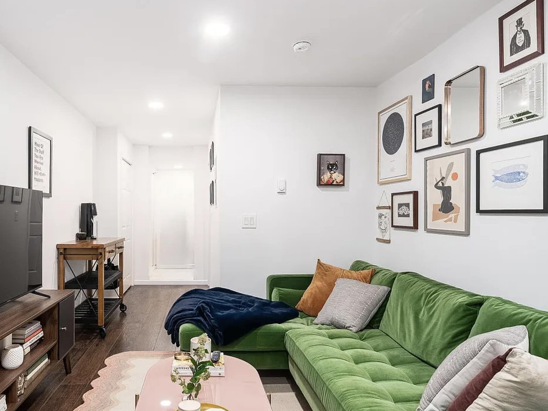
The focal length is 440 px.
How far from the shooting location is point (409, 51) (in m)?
3.40

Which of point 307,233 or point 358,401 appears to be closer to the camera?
point 358,401

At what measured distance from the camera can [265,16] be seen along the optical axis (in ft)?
9.07

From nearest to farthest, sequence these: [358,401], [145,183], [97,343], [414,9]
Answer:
[358,401], [414,9], [97,343], [145,183]

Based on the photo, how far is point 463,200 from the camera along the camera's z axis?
9.27ft

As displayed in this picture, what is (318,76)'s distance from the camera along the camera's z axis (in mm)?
3978

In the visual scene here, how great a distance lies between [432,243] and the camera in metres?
3.21

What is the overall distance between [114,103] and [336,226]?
2.73 m

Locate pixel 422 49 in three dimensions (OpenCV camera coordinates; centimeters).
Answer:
(108, -113, 335)

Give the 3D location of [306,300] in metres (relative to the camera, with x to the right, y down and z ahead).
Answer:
(0.26, 0.77, 3.50)

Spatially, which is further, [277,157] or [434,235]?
[277,157]

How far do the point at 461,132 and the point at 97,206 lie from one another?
4.74 m

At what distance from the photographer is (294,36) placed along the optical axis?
3079mm

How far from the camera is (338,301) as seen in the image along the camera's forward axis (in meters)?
3.21

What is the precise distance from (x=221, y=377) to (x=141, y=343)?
6.89 feet

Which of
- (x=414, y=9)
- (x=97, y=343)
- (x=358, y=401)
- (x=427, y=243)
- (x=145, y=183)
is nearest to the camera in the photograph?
(x=358, y=401)

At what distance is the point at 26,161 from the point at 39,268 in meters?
1.00

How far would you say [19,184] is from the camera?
3534mm

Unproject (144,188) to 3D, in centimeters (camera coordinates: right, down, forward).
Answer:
(-217, -27, 746)

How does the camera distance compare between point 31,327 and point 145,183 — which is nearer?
point 31,327

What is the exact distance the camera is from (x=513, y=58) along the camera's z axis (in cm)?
245

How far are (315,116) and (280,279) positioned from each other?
157 centimetres

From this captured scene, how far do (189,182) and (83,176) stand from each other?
8.40ft
